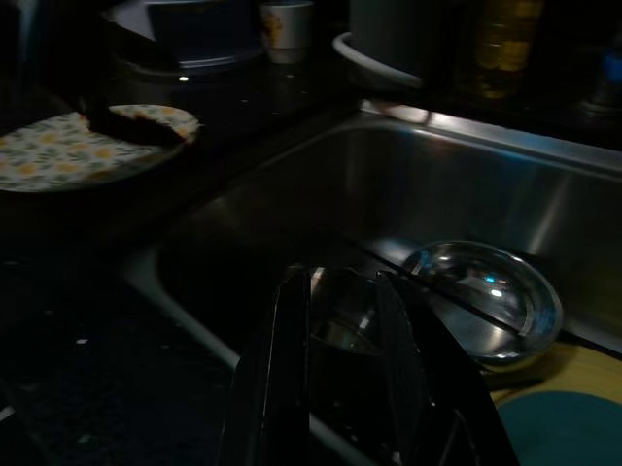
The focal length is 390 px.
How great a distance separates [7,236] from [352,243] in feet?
1.268

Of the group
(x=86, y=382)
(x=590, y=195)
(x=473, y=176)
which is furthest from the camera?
(x=473, y=176)

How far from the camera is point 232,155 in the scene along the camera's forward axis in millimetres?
395

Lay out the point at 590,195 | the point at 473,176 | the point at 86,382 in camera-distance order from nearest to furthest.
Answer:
the point at 86,382, the point at 590,195, the point at 473,176

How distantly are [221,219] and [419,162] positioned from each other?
0.856 ft

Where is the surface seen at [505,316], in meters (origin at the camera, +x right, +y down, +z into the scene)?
(0.212, 0.098, 0.416)

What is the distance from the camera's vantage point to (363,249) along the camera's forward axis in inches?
21.27

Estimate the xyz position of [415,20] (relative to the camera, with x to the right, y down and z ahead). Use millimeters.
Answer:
(123, -238, 447)

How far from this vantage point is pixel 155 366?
0.576ft

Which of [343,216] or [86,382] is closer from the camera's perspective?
[86,382]

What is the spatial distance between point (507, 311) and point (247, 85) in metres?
0.434

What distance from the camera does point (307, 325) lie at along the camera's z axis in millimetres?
82

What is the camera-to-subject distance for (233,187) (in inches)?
15.41

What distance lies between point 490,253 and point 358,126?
225 mm

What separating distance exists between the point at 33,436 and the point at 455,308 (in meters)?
0.399

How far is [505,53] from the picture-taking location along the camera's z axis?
1.473 ft

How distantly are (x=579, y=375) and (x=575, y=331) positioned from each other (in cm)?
6.2

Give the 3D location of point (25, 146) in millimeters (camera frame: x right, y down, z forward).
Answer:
(-273, -77, 373)

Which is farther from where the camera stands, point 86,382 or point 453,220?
point 453,220

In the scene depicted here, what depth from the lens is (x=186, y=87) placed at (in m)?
0.541

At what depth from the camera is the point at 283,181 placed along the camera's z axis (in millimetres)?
444

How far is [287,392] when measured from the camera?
6.6 centimetres

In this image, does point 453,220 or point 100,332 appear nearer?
point 100,332
